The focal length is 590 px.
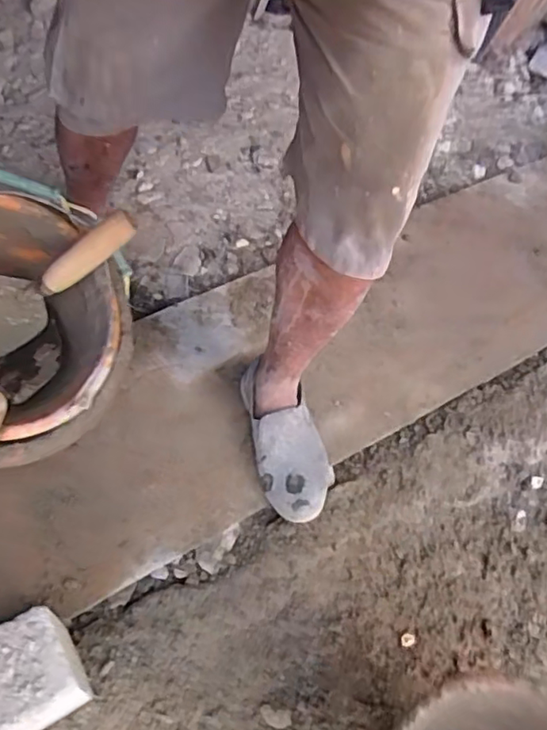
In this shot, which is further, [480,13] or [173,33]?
[173,33]

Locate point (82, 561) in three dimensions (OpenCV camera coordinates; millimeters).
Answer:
(-265, 272, 780)

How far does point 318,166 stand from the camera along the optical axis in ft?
1.927

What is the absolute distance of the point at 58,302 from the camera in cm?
67.9

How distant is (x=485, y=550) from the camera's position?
94.1cm

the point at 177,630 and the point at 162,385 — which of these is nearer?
the point at 177,630

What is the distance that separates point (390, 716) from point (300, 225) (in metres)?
0.663

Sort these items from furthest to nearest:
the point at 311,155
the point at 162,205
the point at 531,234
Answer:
the point at 531,234, the point at 162,205, the point at 311,155

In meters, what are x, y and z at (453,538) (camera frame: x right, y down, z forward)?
(0.273, 0.268, 0.930)

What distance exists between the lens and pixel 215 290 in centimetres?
107.4

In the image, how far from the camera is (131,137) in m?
0.849

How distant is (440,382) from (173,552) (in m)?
0.532

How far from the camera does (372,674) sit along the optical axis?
2.716 feet

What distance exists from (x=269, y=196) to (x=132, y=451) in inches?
25.06

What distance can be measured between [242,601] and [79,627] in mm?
227

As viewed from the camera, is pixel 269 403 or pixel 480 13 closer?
pixel 480 13

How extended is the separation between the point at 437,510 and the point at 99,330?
1.970 feet

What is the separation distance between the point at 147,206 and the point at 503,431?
784mm

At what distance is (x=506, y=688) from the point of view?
60.3 centimetres

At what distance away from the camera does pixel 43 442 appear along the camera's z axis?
0.605 meters

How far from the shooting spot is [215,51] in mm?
662

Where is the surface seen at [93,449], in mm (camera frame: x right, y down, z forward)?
(-275, 130, 866)

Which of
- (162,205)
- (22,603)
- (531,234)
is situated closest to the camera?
(22,603)
